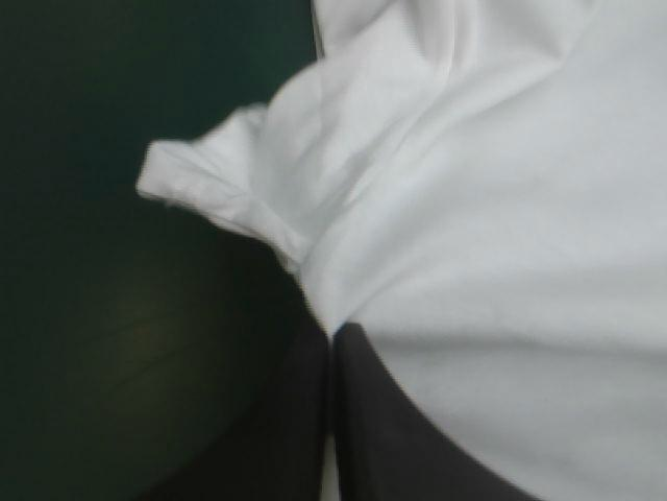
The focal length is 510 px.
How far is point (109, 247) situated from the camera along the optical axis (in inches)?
9.70

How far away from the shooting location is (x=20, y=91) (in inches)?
9.56

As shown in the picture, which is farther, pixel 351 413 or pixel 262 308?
pixel 262 308

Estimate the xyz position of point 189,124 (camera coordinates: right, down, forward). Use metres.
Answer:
(-0.065, -0.046, 0.238)

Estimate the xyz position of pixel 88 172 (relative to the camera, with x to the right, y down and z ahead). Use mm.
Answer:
(-113, -24, 244)

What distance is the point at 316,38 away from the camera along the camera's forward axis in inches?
9.26

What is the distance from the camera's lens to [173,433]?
250mm

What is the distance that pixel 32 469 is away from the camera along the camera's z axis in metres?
0.25

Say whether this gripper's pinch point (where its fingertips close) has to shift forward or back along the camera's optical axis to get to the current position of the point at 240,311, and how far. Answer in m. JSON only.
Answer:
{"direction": "forward", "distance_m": 0.122}

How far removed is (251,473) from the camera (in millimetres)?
63

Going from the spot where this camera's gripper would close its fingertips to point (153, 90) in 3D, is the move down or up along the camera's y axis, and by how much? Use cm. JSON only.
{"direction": "up", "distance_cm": 9.3}

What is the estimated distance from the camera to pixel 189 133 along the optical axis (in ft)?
0.78

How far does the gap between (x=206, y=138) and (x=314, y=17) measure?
0.07m

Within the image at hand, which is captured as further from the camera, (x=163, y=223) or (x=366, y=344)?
(x=163, y=223)

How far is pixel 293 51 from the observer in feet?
0.76

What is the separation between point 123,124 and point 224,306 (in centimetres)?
9.7

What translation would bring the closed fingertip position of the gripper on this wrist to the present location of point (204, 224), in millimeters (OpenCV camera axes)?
(-60, -31, 121)

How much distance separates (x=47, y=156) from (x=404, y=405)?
0.740 ft

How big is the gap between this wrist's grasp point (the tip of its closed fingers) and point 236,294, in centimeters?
13.0

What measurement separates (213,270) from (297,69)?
0.10 meters

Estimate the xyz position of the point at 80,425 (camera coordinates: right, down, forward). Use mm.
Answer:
(-120, 97, 252)

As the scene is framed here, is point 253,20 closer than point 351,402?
No

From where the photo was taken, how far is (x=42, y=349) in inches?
9.92

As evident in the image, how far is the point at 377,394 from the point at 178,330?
182 millimetres
